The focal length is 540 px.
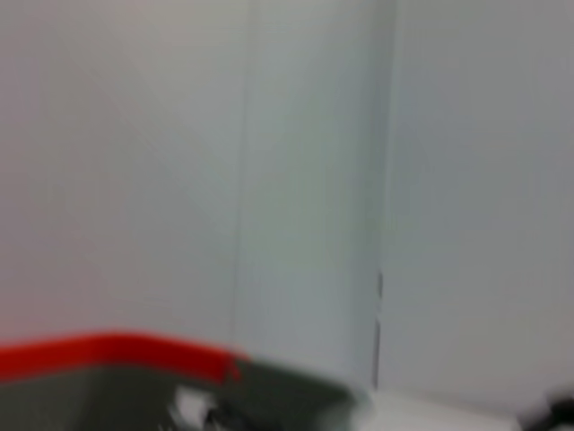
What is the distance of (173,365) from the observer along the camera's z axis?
428mm

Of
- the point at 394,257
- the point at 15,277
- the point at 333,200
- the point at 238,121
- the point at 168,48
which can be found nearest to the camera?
the point at 15,277

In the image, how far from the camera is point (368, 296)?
90.5 cm

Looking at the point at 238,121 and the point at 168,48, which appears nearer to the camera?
the point at 168,48

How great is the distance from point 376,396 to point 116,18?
72.1 centimetres

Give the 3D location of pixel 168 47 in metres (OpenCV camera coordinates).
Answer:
(-0.108, -0.164, 0.522)

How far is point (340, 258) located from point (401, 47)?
0.393 meters

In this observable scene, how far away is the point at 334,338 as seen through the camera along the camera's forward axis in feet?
2.700

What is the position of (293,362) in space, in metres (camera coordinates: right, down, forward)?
(0.016, 0.192, 0.735)

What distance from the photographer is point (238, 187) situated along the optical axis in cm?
62.0

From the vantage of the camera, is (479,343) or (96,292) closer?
(96,292)

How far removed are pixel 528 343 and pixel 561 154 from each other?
0.939 ft

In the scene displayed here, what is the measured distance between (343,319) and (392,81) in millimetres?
400

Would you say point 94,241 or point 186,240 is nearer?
point 94,241

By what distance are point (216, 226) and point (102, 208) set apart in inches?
5.76

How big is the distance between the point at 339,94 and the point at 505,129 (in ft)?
0.905

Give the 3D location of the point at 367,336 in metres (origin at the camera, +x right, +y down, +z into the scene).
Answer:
(0.142, 0.195, 0.910)

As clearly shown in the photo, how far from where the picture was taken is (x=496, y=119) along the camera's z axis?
861 mm

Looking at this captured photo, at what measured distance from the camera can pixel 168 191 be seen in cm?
53.6

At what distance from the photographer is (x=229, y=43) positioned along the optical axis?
1.935 feet

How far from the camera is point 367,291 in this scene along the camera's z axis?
2.955 feet

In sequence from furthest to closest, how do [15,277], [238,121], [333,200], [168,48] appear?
[333,200] > [238,121] > [168,48] > [15,277]

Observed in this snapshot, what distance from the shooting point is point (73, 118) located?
44.9cm
